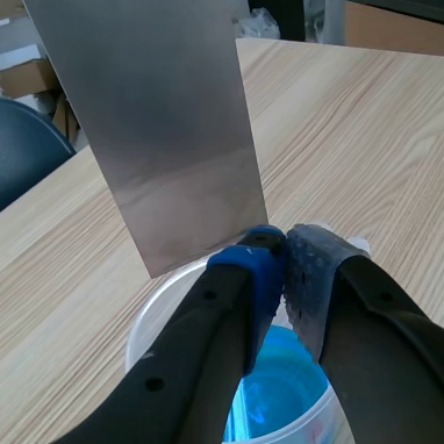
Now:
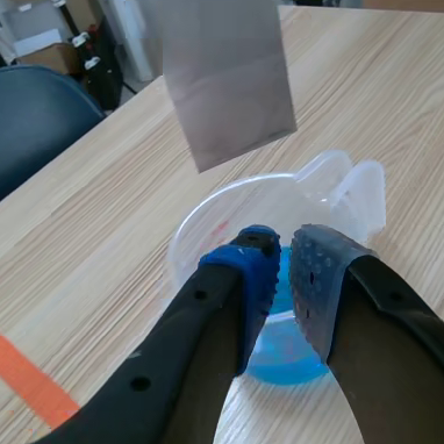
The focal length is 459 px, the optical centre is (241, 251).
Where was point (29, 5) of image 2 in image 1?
[8, 19]
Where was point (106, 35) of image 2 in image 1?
hidden
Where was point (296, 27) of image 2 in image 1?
[277, 62]
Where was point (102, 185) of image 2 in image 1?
[67, 231]
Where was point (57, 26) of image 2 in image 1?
[36, 41]
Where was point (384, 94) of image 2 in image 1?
[368, 140]
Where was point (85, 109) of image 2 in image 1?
[53, 144]
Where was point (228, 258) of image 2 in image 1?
on the gripper
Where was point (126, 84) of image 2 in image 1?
hidden
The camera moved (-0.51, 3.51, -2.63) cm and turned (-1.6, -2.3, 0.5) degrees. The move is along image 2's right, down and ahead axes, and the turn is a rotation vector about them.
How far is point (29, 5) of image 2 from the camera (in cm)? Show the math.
In image 1: (8, 19)
Lens distortion: small
With the camera's turn undone = (8, 19) rotated by (1.6, 2.3, -0.5) degrees = (26, 9)
Disparity in y = 9 − 5 = 4 px, too small to triangulate
Estimated depth ≈ 185.0 cm
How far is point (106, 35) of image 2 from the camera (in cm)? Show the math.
In image 1: hidden, so can't triangulate
Estimated depth ≈ 189.9 cm
